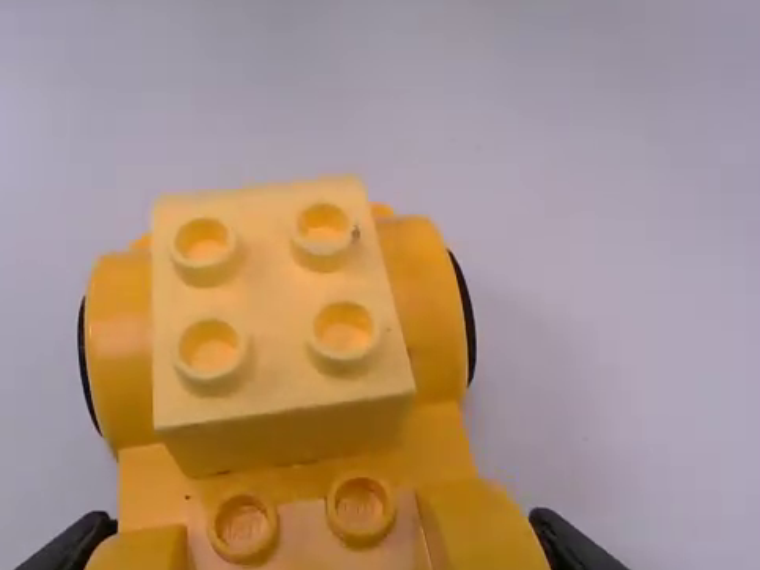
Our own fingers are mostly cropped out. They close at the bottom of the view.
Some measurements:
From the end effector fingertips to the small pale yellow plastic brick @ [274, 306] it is 0.040 metres.
